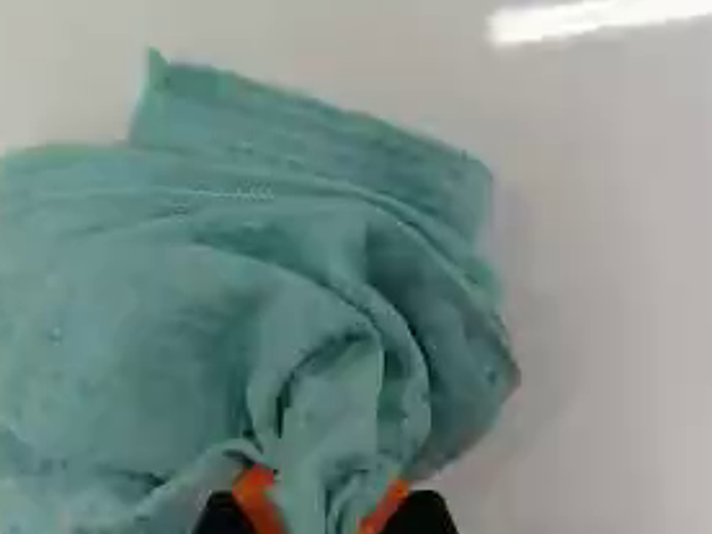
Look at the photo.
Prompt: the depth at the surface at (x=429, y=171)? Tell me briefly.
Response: Somewhere near 18.8cm.

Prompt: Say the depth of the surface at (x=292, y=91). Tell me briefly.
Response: Depth: 21.3cm.

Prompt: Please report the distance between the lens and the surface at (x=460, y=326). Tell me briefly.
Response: About 16.5cm from the camera.

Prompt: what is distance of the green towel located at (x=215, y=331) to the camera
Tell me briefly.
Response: The green towel located at (x=215, y=331) sits about 15.4cm away.

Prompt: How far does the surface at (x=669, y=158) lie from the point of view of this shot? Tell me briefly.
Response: Its depth is about 21.2cm.

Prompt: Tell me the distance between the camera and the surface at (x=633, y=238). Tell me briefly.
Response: It's about 20.9cm away.

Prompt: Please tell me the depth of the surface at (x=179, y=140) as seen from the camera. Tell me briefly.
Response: Somewhere near 18.9cm.

